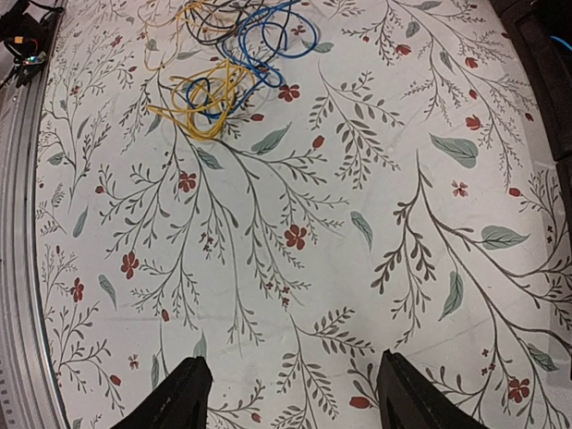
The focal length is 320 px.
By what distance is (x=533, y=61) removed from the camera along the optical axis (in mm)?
142

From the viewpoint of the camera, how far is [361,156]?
18.8 centimetres

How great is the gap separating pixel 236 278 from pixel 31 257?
0.227 metres

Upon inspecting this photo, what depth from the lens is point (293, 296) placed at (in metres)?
0.174

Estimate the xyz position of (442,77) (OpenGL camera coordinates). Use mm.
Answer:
(110, 97, -189)

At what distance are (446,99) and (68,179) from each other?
1.071 feet

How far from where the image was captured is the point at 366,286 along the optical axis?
6.54 inches

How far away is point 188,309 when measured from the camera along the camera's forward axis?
18.7cm

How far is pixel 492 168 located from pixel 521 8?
122 mm

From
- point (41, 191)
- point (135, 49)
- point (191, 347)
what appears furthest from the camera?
point (135, 49)

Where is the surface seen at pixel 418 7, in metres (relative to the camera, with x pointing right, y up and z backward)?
(0.113, 0.176, -0.212)

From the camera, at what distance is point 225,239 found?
7.61 inches

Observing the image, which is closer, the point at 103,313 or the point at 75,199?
the point at 103,313

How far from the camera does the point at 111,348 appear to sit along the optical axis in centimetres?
19.2

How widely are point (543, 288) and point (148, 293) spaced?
25.1 cm

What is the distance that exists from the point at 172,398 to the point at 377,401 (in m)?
0.122

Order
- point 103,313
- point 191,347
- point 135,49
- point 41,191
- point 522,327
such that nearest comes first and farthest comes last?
1. point 522,327
2. point 191,347
3. point 103,313
4. point 41,191
5. point 135,49

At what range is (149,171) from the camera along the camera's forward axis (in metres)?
0.225

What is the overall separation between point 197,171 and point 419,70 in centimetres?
17.4

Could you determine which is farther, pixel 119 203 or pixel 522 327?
pixel 119 203

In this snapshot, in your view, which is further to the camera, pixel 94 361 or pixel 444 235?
pixel 94 361

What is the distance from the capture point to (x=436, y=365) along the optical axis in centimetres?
14.4

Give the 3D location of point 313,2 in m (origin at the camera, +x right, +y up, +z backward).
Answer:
(0.025, 0.191, -0.239)
